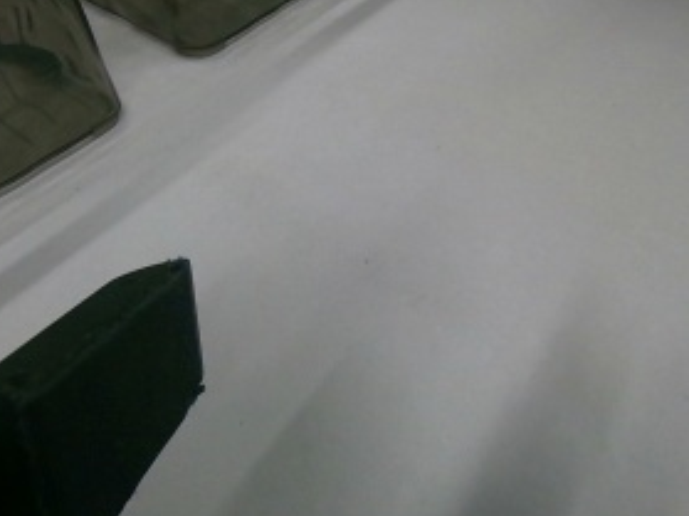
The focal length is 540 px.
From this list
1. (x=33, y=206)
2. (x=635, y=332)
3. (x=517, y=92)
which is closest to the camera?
(x=635, y=332)

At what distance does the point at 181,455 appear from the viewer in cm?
12.2

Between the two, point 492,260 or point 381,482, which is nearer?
point 381,482

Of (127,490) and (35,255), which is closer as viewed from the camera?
(127,490)

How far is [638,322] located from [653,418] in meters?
0.027

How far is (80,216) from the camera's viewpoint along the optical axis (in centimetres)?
15.9

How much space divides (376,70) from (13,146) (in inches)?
4.58

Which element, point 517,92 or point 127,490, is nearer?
point 127,490

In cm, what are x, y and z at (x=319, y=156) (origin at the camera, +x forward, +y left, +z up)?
(17.2, 0.7, 3.2)

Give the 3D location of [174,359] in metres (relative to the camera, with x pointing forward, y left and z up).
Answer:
(0.080, 0.024, -0.014)

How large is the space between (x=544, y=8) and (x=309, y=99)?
11.9cm

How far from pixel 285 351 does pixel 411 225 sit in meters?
0.052

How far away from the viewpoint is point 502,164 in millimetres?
171

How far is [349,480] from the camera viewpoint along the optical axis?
0.388 ft

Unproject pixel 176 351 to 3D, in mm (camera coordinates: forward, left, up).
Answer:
(81, 24, -13)

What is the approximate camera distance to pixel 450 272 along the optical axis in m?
0.148

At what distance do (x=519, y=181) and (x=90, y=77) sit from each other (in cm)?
13.3

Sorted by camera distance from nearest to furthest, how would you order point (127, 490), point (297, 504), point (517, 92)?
point (127, 490)
point (297, 504)
point (517, 92)

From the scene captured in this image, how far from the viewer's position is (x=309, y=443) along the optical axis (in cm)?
12.3

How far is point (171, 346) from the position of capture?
79 millimetres

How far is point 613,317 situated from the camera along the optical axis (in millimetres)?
139

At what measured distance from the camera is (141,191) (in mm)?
164

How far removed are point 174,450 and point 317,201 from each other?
0.077 m
